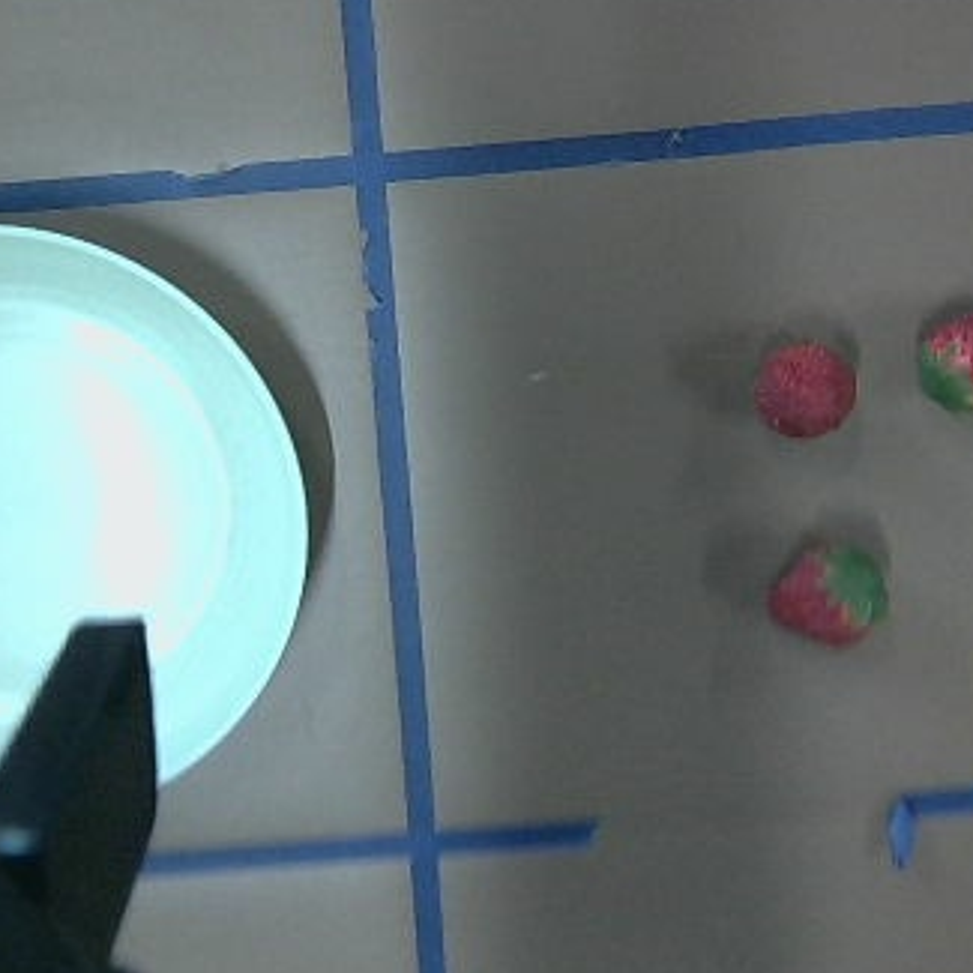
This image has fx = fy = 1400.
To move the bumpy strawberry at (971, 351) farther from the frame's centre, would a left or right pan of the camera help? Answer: Left
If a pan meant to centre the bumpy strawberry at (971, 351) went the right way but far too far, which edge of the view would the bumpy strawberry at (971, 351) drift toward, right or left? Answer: Left
